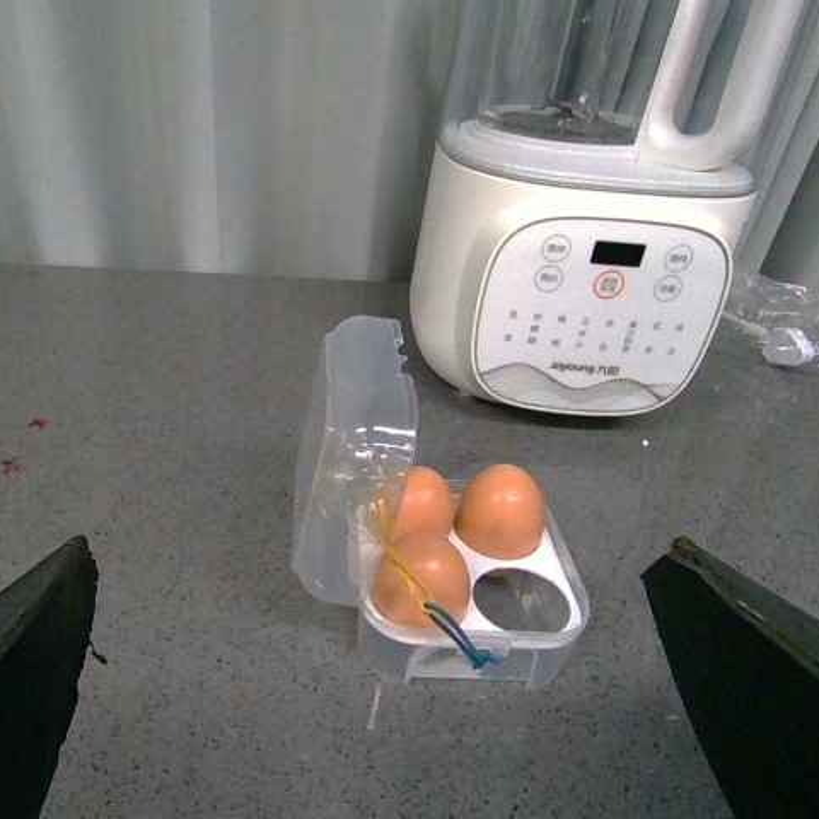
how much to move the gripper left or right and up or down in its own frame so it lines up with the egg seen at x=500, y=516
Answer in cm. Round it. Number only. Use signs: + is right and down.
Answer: 8, 12
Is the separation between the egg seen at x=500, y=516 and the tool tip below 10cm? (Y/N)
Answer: N
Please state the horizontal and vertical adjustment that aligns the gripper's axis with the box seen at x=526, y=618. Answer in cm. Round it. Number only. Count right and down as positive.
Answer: 8, 15
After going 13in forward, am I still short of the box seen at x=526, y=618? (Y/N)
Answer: N
